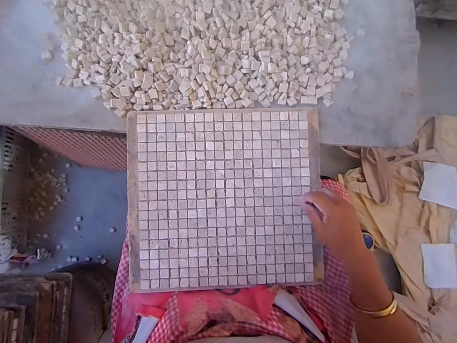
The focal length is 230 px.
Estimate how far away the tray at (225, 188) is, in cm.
42.1
